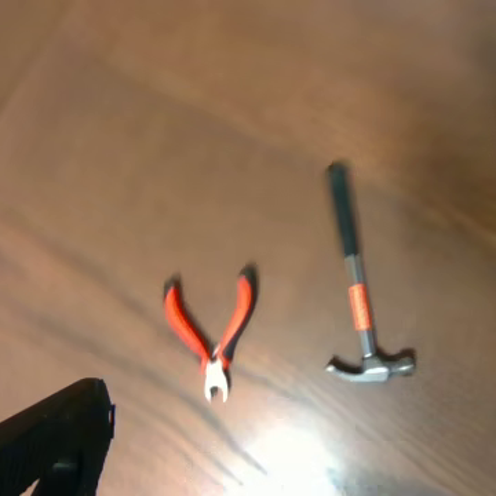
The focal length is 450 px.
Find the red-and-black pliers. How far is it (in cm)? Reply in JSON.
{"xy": [215, 358], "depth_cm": 37.3}
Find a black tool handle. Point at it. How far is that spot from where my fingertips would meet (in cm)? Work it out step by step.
Where the fingertips would meet: at (309, 407), depth ≈ 9.5 cm
Black tool handle: at (336, 171), depth ≈ 38.9 cm
Forward = object depth - fingertip depth = 38.9 - 9.5 = 29.4 cm
Right of the fingertips ≈ 2.0 cm
Down from the fingertips ≈ -10.1 cm
Total distance = √(forward² + right² + down²) = √(29.4² + 2.0² + (-10.1)²) = 31.2 cm
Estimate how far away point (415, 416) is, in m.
0.35
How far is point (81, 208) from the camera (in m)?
0.42
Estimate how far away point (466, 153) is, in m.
0.38
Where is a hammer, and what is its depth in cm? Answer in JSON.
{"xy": [383, 365], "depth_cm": 34.8}
